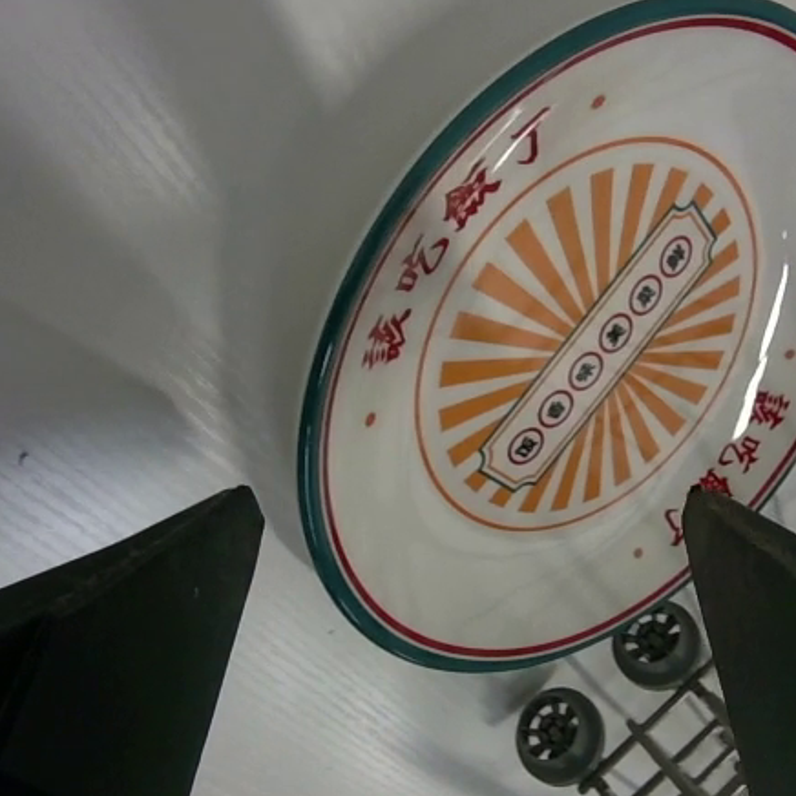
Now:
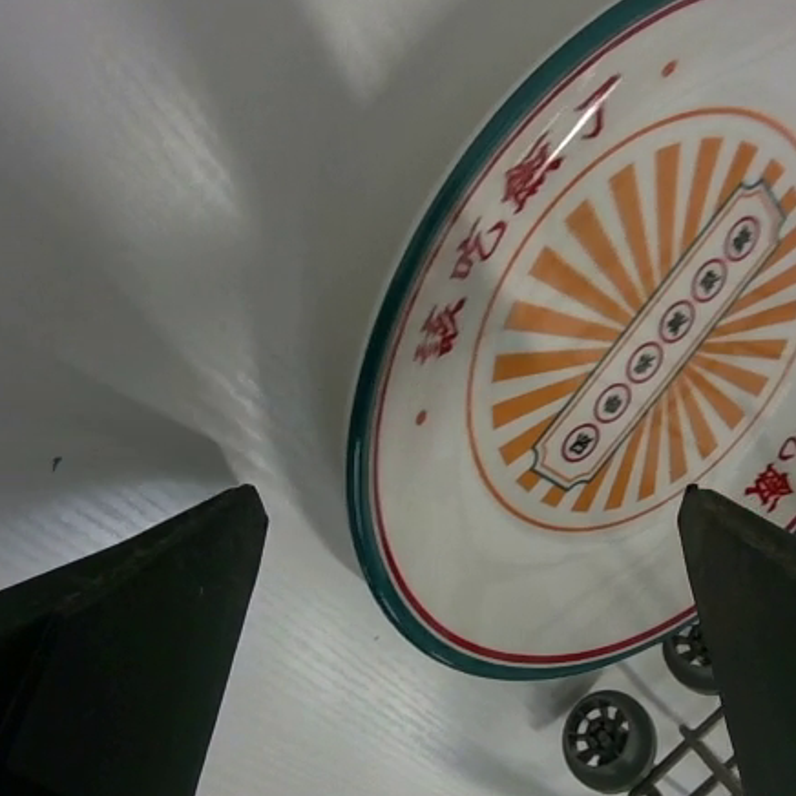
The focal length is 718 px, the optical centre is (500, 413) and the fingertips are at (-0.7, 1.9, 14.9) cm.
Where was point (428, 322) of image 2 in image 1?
[375, 330]
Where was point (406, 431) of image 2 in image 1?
[355, 432]
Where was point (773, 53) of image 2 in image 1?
[697, 89]
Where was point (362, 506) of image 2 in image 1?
[313, 501]
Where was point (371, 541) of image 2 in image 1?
[322, 534]
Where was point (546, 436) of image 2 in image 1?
[492, 439]
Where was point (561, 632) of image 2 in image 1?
[512, 627]
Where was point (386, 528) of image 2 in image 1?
[336, 523]
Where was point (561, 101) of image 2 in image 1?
[495, 129]
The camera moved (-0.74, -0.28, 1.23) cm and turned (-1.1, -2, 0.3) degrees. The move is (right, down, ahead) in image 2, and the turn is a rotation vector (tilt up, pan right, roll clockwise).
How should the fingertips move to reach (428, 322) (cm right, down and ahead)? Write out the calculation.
Same point in image 1: (375, 330)
Lens distortion: small
Corrected for the turn = (375, 330) rotated by (1.1, 2, -0.3) degrees = (400, 317)
Parallax in x = 400 - 428 = -28 px
Pixels from centre = 400 - 500 = -100 px
Depth = (focal length * move right - pixels from centre * move ahead) / parallax = (718 * (-0.74) - (-100) * 1.23) / (-28) = (-531.32 - (-123)) / (-28) = -408.32 / (-28) = 14.6 cm
Right of the camera = (x - centre x) * depth / focal length = (428 - 500) * 14.6 / 718 = -1.5 cm
Down from the camera = (y - centre y) * depth / focal length = (322 - 413) * 14.6 / 718 = -1.9 cm
From the fingertips = (right, down, depth) - fingertips = (-1.5, -1.9, 14.6) - (-0.7, 1.9, 14.9) = (-0.8, -3.8, -0.3) cm
Between the fingers? no
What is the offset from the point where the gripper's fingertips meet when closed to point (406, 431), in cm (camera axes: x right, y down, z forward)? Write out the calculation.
Same point in image 1: (355, 432)
Lens distortion: small
Corrected for the turn = (355, 432) rotated by (1.1, 2, -0.3) degrees = (381, 419)
Parallax in x = 381 - 406 = -25 px
Pixels from centre = 381 - 500 = -119 px
Depth = (focal length * move right - pixels from centre * move ahead) / parallax = (718 * (-0.74) - (-119) * 1.23) / (-25) = (-531.32 - (-146.37)) / (-25) = -384.95 / (-25) = 15.4 cm
Right of the camera = (x - centre x) * depth / focal length = (406 - 500) * 15.4 / 718 = -2.0 cm
Down from the camera = (y - centre y) * depth / focal length = (431 - 413) * 15.4 / 718 = 0.4 cm
From the fingertips = (right, down, depth) - fingertips = (-2.0, 0.4, 15.4) - (-0.7, 1.9, 14.9) = (-1.3, -1.5, 0.5) cm
Between the fingers? maybe
